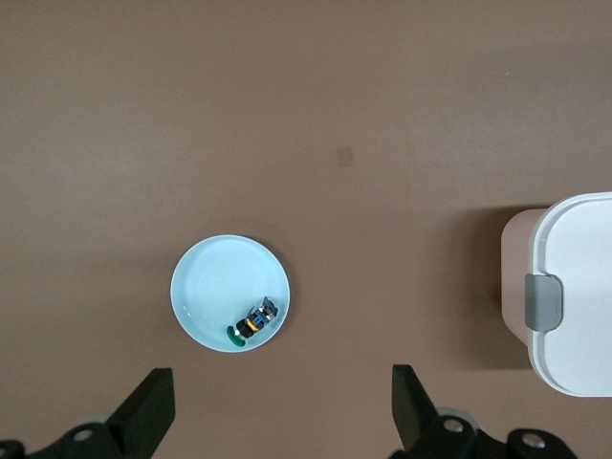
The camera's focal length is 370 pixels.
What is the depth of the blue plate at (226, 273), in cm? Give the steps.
True span: about 18.4 cm
Edge pixels: (170, 294), (289, 294)
Span in the image = 289 - 170 = 119 px
Distance = focal length * true span / span in the image = 370 * 18.4 / 119 = 57.2 cm
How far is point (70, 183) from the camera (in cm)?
57.5
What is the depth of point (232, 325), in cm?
58.7
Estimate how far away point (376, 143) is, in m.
0.553
